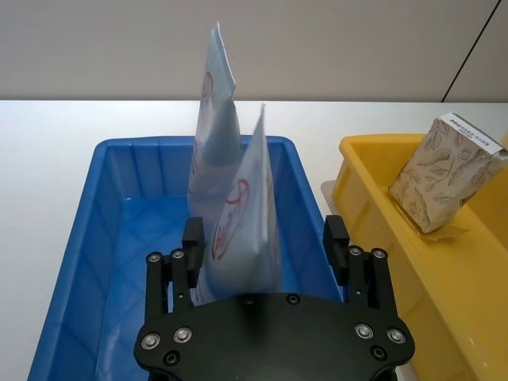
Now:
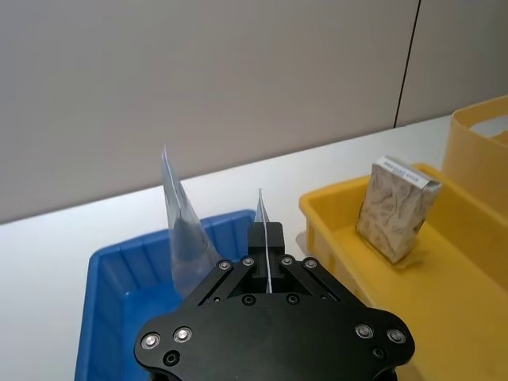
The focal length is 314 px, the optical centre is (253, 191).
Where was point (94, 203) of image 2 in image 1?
[107, 100]
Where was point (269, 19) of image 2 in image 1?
out of view
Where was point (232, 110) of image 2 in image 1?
[281, 31]
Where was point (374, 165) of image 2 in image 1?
[436, 120]
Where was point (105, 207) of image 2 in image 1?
[118, 107]
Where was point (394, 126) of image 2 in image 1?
[443, 101]
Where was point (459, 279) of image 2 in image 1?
[491, 266]
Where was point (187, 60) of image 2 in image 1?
out of view
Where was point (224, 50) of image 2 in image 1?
out of view
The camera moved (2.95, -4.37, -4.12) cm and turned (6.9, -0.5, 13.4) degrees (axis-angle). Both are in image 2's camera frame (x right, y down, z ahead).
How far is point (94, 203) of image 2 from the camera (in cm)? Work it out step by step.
In image 1: (107, 100)
Lens distortion: small
Corrected for the turn = (107, 100) rotated by (-6.9, 0.5, -13.4) degrees = (101, 174)
Shift in y = 174 - 203 = -29 px
Pixels from centre = 174 - 191 = -17 px
Depth = (focal length × move down - pixels from centre × move ahead) / shift = (314 × (-4.37) - (-17) × (-4.12)) / (-29) = (-1372.18 - 70.04) / (-29) = -1442.22 / (-29) = 49.7 cm
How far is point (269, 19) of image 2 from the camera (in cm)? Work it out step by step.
In image 1: out of view, so can't triangulate
Depth by eye ≈ 43.4 cm
